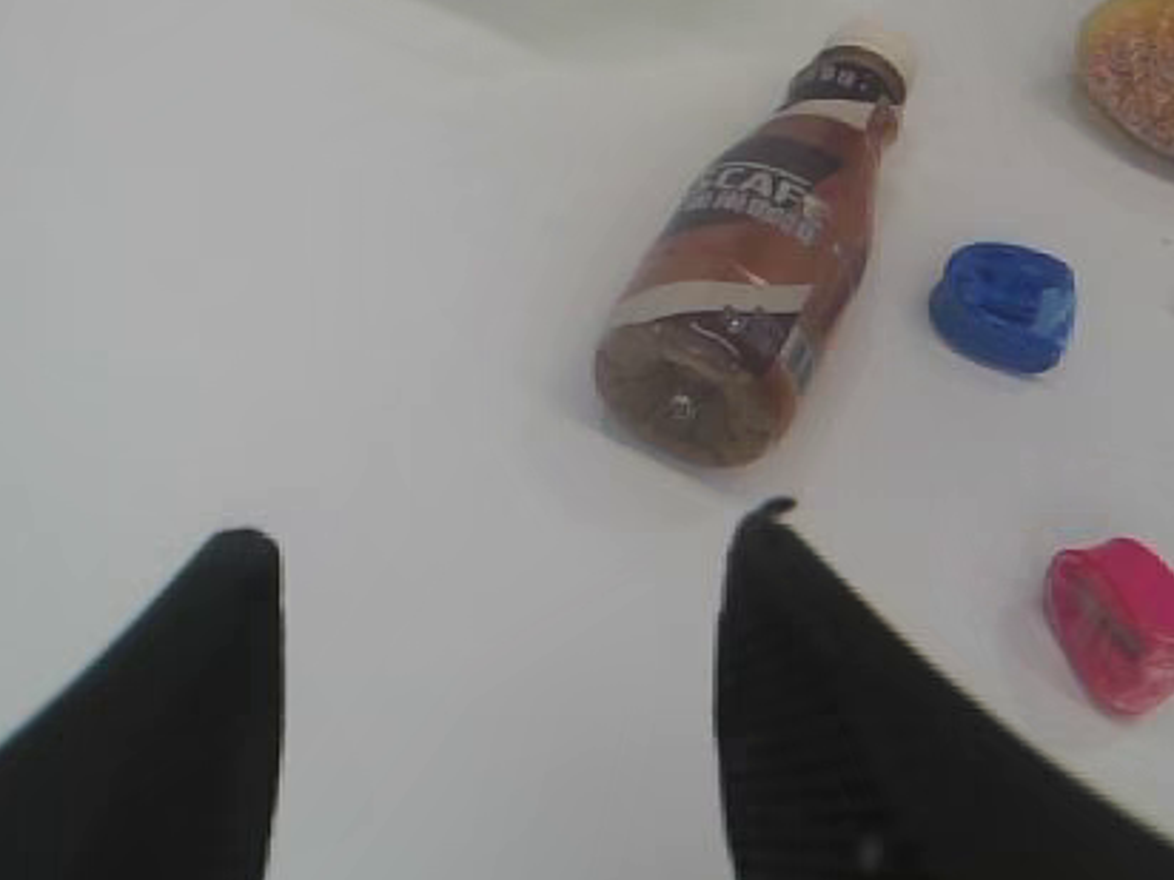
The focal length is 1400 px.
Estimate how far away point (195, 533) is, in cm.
38.7
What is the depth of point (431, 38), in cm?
51.1
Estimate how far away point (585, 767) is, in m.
0.35
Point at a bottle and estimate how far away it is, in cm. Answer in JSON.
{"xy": [736, 297], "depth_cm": 37.1}
